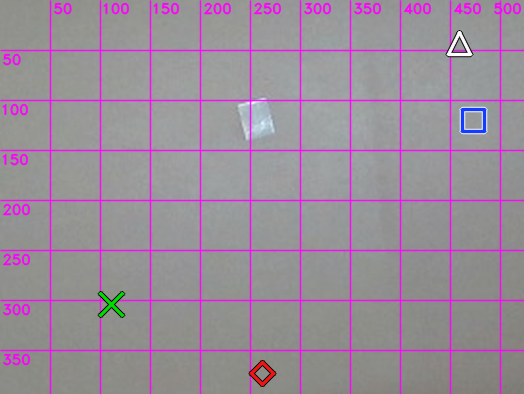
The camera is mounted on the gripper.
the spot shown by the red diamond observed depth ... 23.7 in.
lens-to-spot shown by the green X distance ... 24.3 in.
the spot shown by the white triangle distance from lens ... 23.8 in.
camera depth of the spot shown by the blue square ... 23.7 in.
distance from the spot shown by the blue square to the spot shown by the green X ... 13.0 in.
